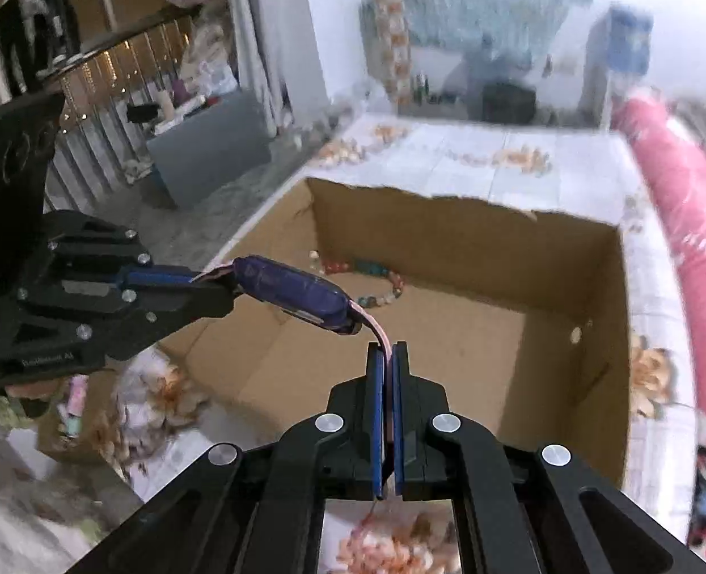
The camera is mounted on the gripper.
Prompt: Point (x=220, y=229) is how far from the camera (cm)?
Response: Somewhere near 137.6 cm.

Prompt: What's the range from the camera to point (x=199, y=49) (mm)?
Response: About 1556 mm from the camera.

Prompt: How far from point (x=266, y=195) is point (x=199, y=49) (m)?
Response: The distance is about 1.114 m.

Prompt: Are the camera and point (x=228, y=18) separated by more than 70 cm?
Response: Yes.

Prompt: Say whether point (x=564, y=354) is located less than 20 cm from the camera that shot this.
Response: No.

